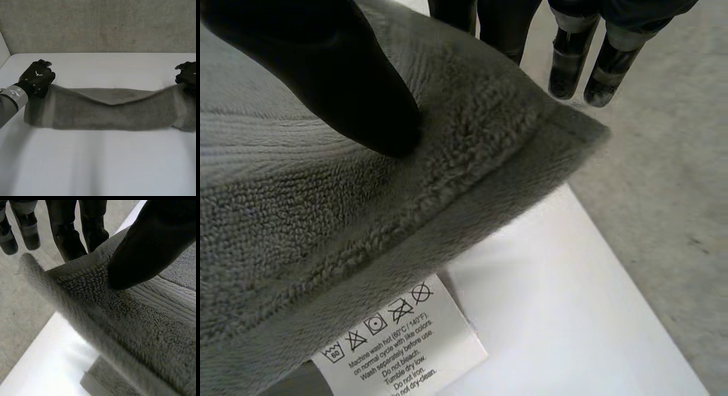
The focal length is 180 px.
Input: Tell me the distance from the viewpoint to the spot at (35, 302). Measure in metres.
Output: 0.560 m
Input: Tell me the distance from the viewpoint to the spot at (14, 333). Measure in metres.
Output: 0.520 m
Input: Tell me the distance from the viewpoint to the spot at (4, 301). Measure in metres.
Output: 0.509 m
